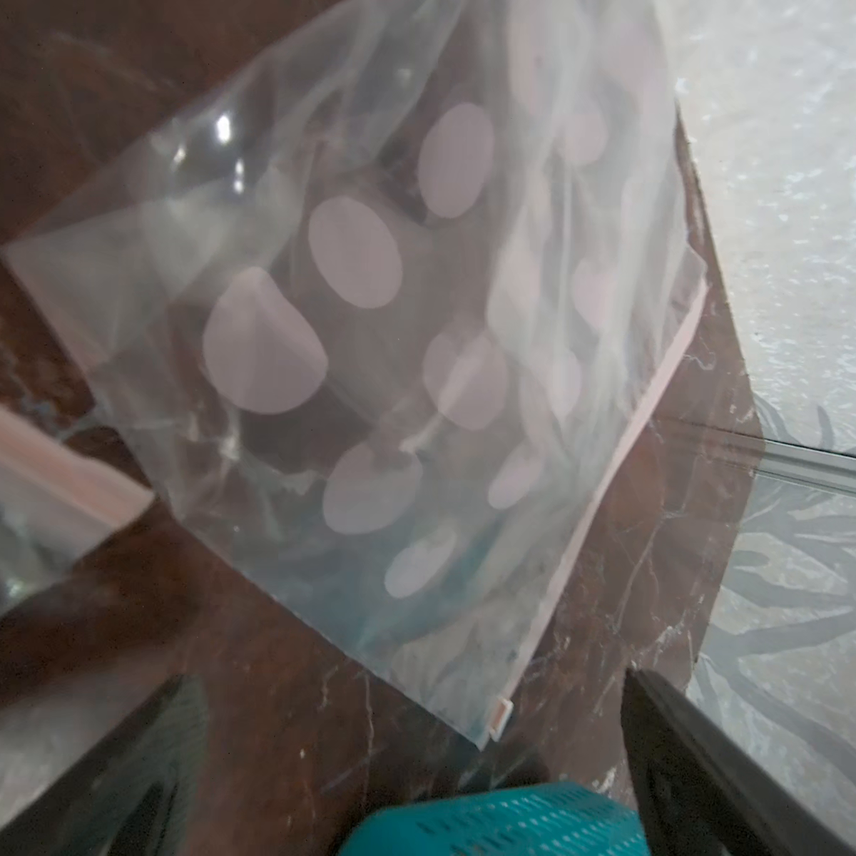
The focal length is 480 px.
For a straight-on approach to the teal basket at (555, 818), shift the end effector 6.0 cm to the right and 13.8 cm down.
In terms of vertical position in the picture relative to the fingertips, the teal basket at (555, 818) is further down.
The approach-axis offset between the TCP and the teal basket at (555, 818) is 4.6 cm.
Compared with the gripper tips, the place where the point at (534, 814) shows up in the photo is lower.
